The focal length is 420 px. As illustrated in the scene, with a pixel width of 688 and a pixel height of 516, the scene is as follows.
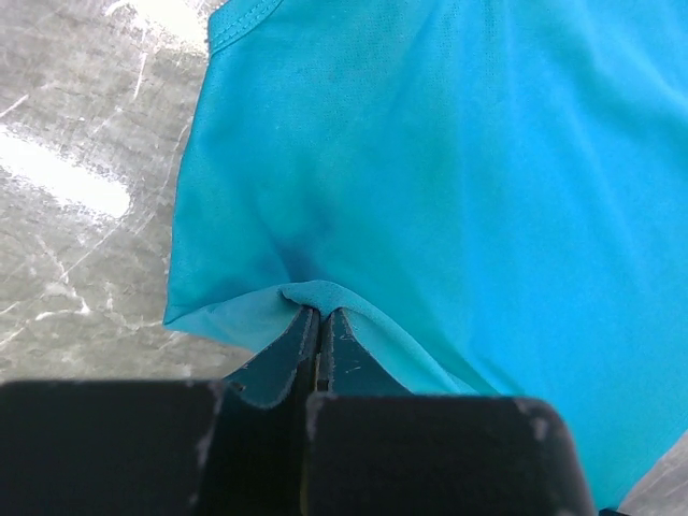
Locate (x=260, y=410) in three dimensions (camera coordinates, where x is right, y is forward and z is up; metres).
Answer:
(-0.008, 0.042, -0.015)

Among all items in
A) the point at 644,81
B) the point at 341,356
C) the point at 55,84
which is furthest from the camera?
the point at 644,81

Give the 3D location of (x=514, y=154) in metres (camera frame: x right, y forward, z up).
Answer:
(0.105, 0.254, 0.065)

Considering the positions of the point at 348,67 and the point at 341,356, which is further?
the point at 348,67

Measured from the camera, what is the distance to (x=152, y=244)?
0.21 meters

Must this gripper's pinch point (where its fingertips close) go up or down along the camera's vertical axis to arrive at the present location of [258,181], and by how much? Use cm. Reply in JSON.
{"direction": "up", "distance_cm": 5.9}

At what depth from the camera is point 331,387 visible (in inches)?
3.07

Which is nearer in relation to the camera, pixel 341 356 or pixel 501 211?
pixel 341 356

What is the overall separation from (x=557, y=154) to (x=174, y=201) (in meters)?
0.23

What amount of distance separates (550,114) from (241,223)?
197 mm

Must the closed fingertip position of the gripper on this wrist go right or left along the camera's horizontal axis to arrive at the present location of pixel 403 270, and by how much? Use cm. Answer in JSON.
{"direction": "right", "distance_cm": 4.3}

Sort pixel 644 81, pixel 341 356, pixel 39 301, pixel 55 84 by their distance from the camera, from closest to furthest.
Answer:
pixel 341 356 < pixel 55 84 < pixel 39 301 < pixel 644 81

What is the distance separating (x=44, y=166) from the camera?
0.19 metres

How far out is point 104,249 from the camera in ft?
0.68

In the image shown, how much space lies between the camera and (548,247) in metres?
0.29

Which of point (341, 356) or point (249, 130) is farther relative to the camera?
point (249, 130)

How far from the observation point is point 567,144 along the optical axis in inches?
10.55

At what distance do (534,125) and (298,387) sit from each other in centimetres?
24.1

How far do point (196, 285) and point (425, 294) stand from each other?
0.442ft

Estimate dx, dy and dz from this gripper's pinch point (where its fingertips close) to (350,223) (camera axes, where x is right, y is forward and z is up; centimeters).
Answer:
(1.1, 8.8, 3.9)

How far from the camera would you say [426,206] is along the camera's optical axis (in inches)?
9.74

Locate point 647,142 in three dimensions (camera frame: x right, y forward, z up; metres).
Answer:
(0.211, 0.288, 0.082)

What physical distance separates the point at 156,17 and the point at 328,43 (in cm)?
7.9

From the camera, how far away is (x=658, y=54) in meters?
0.26

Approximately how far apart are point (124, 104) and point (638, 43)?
0.973 feet

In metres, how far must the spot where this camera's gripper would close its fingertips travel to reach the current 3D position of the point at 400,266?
0.11

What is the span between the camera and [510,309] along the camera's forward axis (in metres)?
0.29
